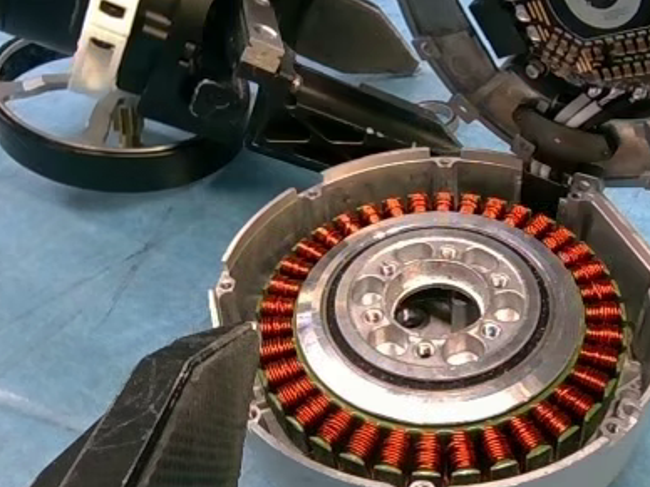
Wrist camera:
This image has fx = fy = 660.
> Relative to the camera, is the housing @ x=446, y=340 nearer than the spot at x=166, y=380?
No
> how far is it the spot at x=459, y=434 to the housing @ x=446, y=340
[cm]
2.0
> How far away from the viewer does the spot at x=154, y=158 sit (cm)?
22.1
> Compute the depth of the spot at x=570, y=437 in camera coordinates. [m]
0.116
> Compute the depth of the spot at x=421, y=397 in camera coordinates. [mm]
123
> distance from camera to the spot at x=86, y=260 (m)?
0.213
